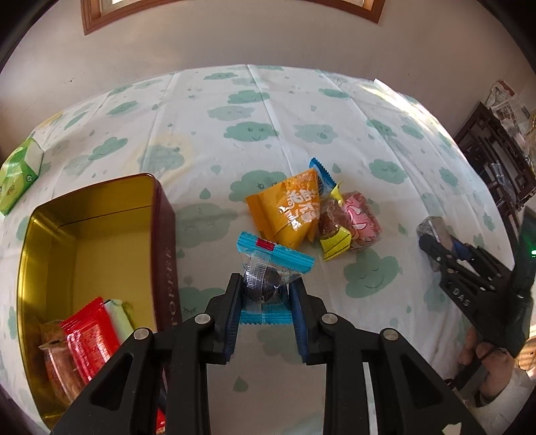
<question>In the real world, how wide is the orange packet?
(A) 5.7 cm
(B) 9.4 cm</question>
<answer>A</answer>
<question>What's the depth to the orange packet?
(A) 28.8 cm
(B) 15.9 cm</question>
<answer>B</answer>
